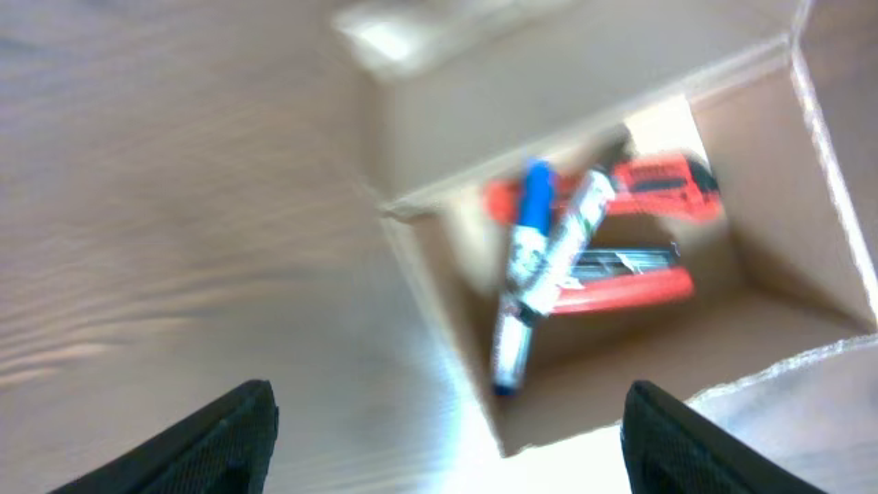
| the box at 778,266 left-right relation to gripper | Right. |
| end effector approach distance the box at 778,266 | 15.9 cm. |
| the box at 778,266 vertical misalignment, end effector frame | 5.3 cm down. |
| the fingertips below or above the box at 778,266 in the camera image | Below. |
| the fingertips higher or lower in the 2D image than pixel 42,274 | Lower. |
